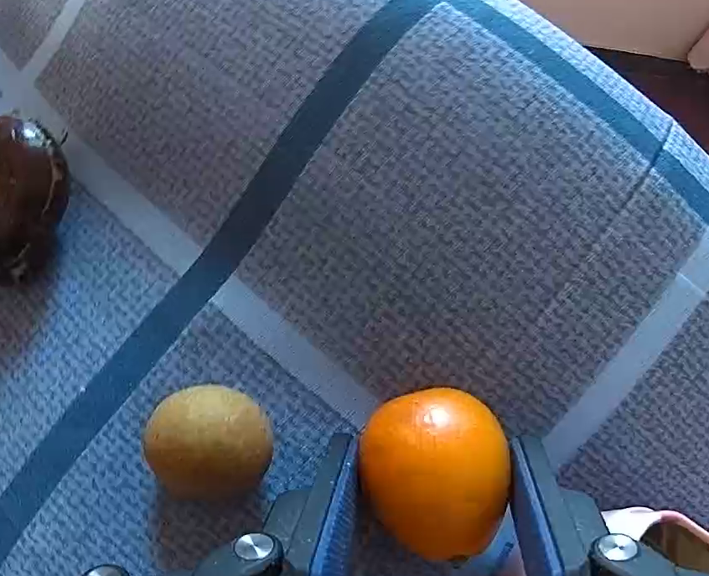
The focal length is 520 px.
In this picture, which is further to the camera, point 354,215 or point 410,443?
point 354,215

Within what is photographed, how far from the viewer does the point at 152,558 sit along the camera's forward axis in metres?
0.106

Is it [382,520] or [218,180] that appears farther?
[218,180]

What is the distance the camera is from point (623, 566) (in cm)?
6.3

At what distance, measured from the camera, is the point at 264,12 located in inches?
5.07

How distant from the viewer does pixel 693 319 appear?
0.114m

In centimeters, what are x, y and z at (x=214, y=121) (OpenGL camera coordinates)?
(-4.0, 4.6, -13.5)

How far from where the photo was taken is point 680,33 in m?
1.524

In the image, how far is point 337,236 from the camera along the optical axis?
13.2 centimetres

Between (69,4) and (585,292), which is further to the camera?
(69,4)

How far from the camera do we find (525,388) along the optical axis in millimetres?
127

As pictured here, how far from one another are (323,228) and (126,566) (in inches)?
3.91

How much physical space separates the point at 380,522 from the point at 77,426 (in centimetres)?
8.0

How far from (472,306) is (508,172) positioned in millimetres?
35

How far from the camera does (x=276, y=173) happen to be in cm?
13.3

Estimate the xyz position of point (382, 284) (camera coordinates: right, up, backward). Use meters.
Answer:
(0.007, 0.001, -0.131)

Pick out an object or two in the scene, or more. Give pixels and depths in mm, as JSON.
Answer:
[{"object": "table", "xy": [425, 158], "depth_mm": 125}, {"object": "small yellow-brown fruit", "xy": [209, 441], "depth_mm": 102}, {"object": "orange", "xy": [435, 473], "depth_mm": 99}, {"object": "dark brown round fruit", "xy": [3, 192], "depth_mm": 110}]

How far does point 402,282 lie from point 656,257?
0.217ft
